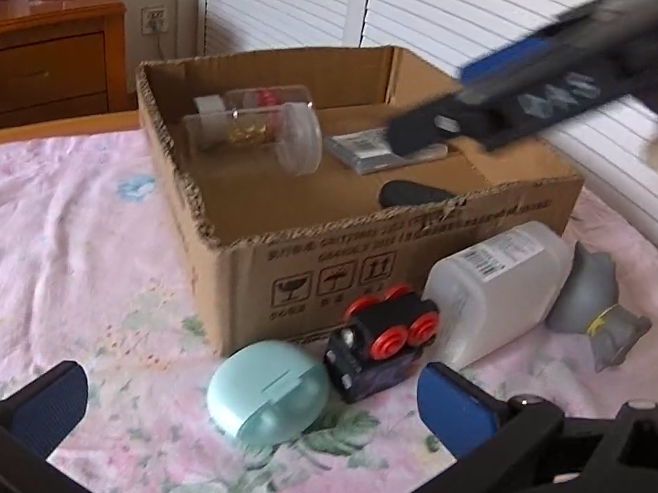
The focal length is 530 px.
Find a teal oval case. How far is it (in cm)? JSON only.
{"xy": [266, 393], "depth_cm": 23.0}
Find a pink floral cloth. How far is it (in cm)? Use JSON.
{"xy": [32, 263], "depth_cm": 31.5}
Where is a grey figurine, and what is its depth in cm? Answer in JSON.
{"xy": [595, 304], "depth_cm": 26.3}
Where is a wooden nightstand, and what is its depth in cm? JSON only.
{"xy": [21, 66], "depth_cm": 100.0}
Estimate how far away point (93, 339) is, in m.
0.272
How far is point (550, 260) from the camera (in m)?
0.253
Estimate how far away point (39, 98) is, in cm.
107.0
